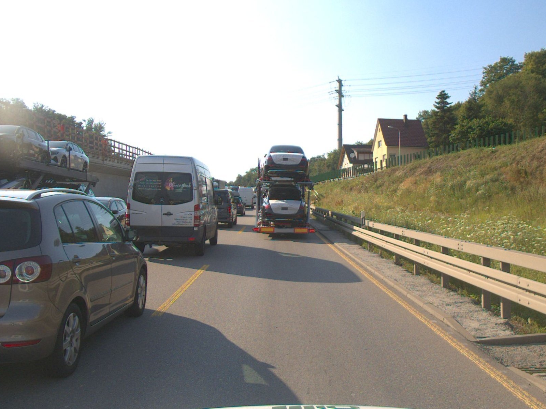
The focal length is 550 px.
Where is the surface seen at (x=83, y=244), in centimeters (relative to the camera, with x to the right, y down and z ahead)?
(-180, 36, 528)

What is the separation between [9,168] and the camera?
18.6 metres

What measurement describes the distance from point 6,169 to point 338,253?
530 inches

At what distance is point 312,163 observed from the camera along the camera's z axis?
71.2 feet

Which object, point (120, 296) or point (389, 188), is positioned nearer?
point (120, 296)

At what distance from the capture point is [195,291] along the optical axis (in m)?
9.53

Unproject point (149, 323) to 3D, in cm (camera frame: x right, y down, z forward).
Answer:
(-155, 142, 698)

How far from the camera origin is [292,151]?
22039 millimetres

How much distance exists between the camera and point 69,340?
15.4 feet

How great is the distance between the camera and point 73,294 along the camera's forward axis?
4952mm

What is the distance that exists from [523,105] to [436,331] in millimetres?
67218

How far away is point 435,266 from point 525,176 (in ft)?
84.9

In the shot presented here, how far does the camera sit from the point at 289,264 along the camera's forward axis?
14.0m

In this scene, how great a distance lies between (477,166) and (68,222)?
4053cm

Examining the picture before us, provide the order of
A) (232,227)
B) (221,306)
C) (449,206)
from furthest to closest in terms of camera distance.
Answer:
1. (449,206)
2. (232,227)
3. (221,306)

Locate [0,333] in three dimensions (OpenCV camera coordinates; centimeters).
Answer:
(-188, 85, 387)

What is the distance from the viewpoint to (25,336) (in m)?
4.00

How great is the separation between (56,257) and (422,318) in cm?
483

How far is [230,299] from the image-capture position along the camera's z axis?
8861 mm

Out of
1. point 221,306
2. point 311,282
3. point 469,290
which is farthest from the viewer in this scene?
point 311,282

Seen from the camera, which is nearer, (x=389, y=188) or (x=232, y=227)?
(x=232, y=227)

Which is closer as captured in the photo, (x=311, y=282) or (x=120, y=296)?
(x=120, y=296)

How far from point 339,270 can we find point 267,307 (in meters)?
4.82
